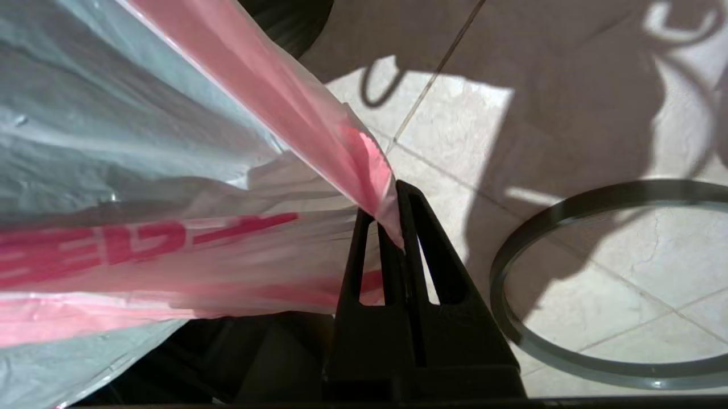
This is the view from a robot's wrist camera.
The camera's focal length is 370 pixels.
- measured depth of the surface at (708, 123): 234mm
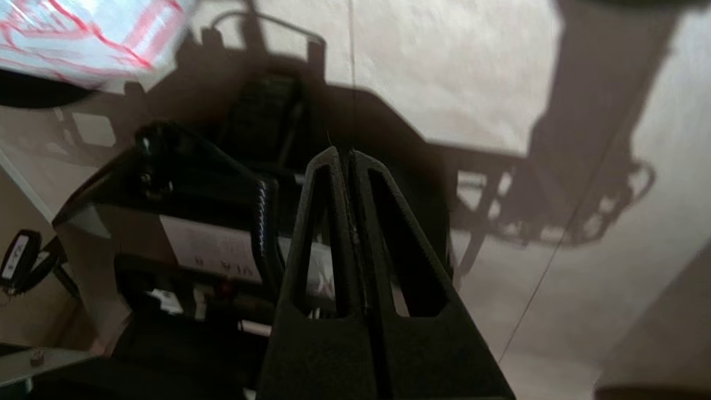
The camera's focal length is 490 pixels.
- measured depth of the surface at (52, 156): 810mm
